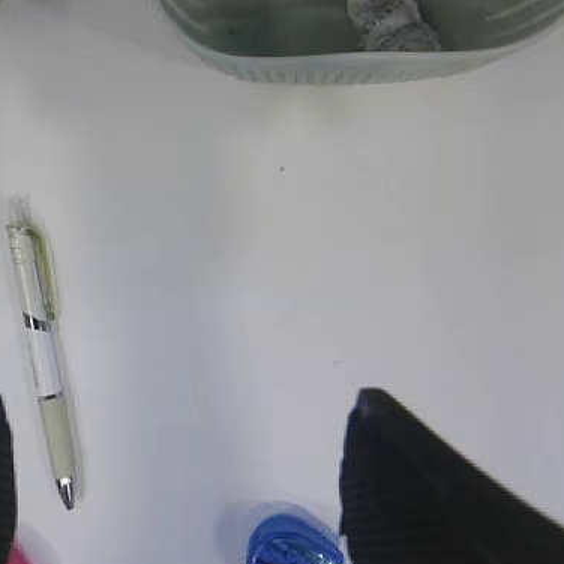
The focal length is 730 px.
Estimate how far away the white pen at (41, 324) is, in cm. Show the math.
Actual size ≈ 14.9 cm
Edges: (19, 201), (74, 506)
Size in pixels = √((74 - 19)² + (506 - 201)²) = 310 px
Depth = focal length · actual size / size in pixels = 730 · 14.9 / 310 = 35.1 cm
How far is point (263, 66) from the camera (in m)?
0.257
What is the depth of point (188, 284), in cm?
34.8
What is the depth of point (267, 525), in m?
0.336
